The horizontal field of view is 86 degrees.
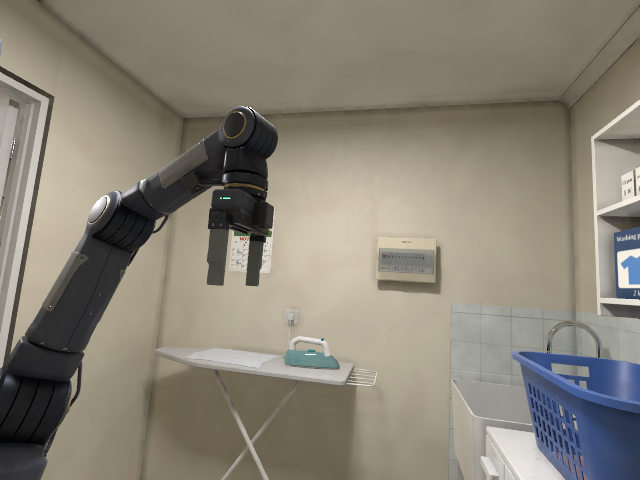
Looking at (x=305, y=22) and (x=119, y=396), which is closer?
(x=305, y=22)

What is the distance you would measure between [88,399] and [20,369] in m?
1.525

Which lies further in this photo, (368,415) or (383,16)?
(368,415)

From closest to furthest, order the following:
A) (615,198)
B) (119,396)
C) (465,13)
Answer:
(615,198), (465,13), (119,396)

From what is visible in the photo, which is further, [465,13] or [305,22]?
[305,22]

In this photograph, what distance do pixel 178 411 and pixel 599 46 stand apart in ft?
9.506

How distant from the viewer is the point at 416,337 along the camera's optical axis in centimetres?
190.1

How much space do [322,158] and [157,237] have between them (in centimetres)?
116.9

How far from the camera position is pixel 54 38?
1.515m

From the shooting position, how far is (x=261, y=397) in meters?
2.040

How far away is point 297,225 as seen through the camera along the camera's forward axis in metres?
2.139

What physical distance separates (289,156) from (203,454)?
1.898 meters

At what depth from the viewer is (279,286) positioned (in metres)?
2.110

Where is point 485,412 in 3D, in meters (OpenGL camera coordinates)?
(0.831, -0.867, -1.731)

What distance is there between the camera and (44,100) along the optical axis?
4.830ft

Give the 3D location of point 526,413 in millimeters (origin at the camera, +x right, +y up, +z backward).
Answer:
(1015, -853, -1693)

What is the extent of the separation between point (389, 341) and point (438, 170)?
101.9cm

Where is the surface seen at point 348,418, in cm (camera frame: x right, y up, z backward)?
(15.9, -99.5, -191.9)

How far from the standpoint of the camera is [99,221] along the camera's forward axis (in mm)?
596

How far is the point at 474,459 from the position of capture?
126.8cm

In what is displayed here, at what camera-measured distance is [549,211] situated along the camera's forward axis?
1845 mm

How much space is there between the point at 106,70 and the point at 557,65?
2.236 metres

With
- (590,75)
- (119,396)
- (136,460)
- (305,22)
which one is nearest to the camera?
(305,22)
